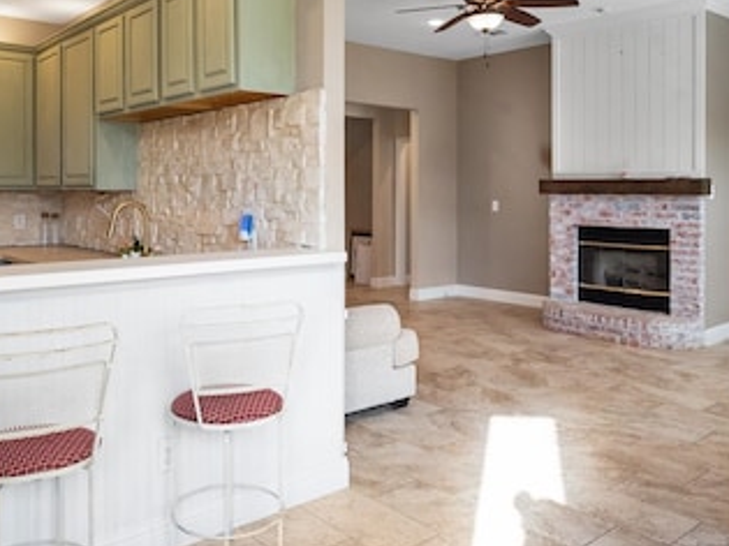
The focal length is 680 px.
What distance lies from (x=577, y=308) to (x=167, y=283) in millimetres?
4999

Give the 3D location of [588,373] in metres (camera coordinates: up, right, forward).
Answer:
(-0.71, 1.63, 5.31)

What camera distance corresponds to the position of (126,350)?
2.46 m

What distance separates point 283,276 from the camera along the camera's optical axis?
9.57ft

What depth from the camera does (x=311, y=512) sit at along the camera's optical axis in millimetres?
2983

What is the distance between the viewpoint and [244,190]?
11.9ft

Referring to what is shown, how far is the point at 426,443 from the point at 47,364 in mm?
2162

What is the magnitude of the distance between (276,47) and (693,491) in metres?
2.79

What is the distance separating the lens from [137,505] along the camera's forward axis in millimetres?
2547

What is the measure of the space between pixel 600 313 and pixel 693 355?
0.86 m

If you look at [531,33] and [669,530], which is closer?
[669,530]

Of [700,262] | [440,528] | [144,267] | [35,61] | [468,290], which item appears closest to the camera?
[144,267]

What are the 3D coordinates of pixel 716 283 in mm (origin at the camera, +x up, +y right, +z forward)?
(-55, 3102, 6410)

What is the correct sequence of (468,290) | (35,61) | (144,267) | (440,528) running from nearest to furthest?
(144,267), (440,528), (35,61), (468,290)

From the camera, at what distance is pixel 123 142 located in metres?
4.55

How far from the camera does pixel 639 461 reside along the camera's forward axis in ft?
12.0

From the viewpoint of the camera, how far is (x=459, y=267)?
8.74 meters

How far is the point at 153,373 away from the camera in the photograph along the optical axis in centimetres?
254

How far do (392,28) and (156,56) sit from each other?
3600 mm

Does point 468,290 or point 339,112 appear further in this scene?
point 468,290

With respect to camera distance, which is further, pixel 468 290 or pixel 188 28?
pixel 468 290

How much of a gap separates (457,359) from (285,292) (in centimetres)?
296

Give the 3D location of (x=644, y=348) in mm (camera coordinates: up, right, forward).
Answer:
(-609, 2377, 6197)
